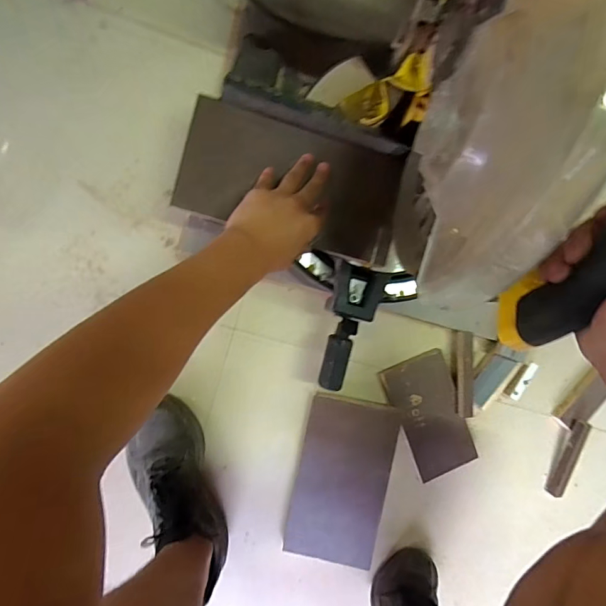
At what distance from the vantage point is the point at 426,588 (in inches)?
26.34

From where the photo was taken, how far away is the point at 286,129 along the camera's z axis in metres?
0.519

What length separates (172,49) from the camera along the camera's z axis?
0.593 m

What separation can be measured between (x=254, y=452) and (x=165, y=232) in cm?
37.6

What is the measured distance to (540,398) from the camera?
72.4 centimetres

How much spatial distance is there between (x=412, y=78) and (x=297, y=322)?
0.365 metres

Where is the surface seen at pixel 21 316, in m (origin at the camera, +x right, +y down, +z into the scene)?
(-0.403, 0.019, 0.589)

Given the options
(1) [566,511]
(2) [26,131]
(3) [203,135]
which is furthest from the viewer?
(1) [566,511]

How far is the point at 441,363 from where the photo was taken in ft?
2.199

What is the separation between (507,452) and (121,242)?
2.423 feet

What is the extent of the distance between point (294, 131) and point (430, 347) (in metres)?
0.398

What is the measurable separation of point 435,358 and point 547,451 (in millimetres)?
287

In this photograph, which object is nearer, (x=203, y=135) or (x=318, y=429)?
(x=203, y=135)

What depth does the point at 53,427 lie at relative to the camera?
205 millimetres

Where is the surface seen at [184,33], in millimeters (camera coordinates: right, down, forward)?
(-170, -387, 590)

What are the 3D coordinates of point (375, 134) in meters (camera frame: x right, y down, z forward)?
(0.086, -0.200, 0.489)

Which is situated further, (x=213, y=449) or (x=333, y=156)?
(x=213, y=449)

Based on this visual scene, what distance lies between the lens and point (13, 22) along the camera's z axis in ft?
1.812

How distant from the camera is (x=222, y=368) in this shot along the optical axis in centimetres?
64.1

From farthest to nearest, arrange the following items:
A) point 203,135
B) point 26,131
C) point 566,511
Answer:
point 566,511 > point 26,131 > point 203,135

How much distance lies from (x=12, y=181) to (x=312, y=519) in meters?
0.676

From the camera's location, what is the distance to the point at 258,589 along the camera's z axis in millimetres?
654

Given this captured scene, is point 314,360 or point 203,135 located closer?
point 203,135
